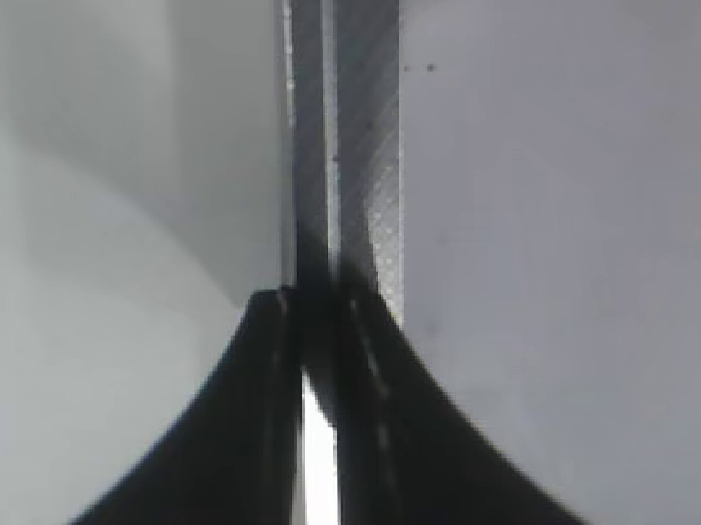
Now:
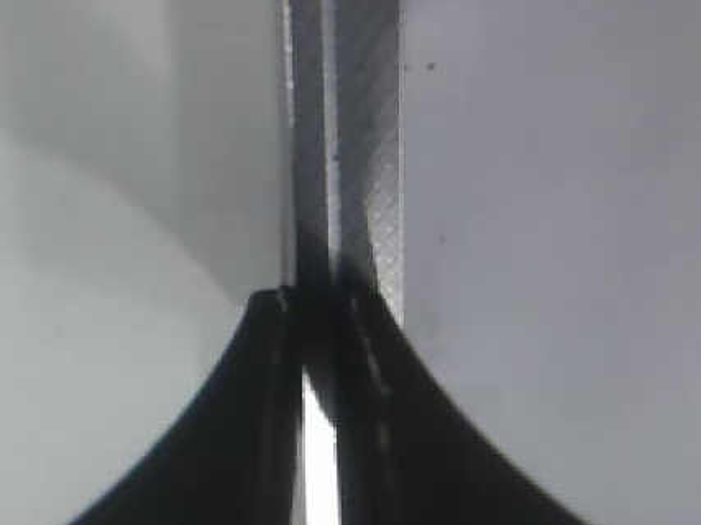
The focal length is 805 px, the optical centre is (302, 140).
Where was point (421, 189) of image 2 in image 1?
[419, 197]
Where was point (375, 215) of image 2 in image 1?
[375, 216]
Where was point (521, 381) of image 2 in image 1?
[518, 388]
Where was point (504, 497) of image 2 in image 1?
on the gripper
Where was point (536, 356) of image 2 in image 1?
[533, 364]
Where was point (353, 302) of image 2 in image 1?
on the gripper
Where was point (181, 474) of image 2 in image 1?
on the gripper
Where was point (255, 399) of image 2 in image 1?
on the gripper
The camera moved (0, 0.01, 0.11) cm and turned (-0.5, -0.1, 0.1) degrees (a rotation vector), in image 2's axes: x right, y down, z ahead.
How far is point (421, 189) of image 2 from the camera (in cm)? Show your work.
In image 1: (419, 197)
Lens distortion: small
Without the rotation = (419, 197) rotated by (0.5, 0.1, -0.1) degrees = (420, 190)
Parallax in x = 420 − 421 = -1 px, too small to triangulate
Estimated depth ≈ 11.9 cm
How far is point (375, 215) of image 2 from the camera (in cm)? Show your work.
In image 1: (375, 216)
Lens distortion: small
Without the rotation = (375, 216) rotated by (0.5, 0.1, -0.1) degrees = (376, 209)
Parallax in y = 209 − 215 = -6 px, too small to triangulate
Estimated depth ≈ 11.9 cm
